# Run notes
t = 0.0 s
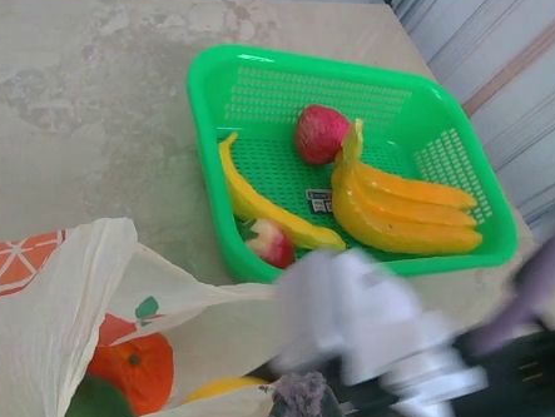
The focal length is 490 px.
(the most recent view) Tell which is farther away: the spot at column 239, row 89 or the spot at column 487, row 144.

The spot at column 487, row 144.

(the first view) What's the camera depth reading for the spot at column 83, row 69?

Approximately 541 millimetres.

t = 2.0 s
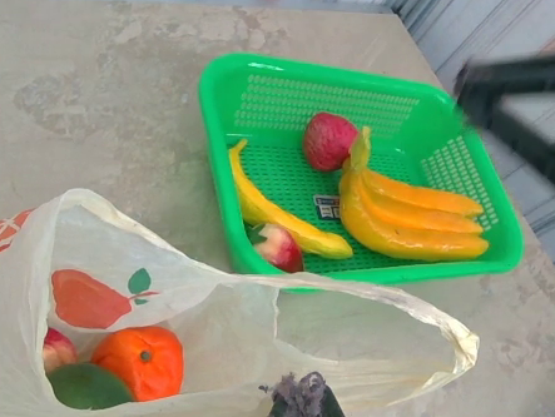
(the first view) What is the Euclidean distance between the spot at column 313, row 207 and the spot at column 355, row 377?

Approximately 435 millimetres.

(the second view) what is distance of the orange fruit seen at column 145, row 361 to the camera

Approximately 360 millimetres.

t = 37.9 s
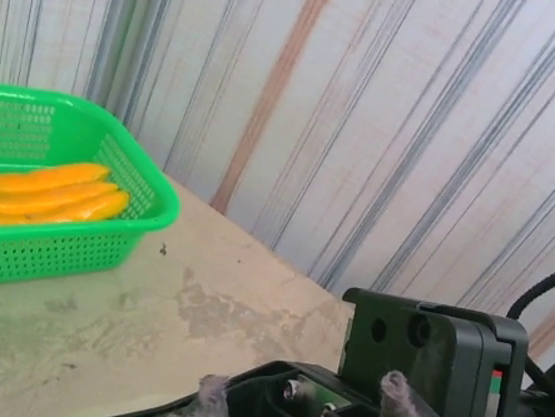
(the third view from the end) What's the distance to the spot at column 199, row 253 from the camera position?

Approximately 489 millimetres.

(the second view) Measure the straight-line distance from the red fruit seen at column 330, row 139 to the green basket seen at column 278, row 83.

Approximately 87 millimetres.

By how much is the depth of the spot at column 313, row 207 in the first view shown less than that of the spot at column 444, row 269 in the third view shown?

129 millimetres.

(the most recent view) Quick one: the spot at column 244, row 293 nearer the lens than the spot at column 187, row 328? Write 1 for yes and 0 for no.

0

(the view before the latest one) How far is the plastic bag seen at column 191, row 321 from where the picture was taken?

Approximately 400 millimetres.

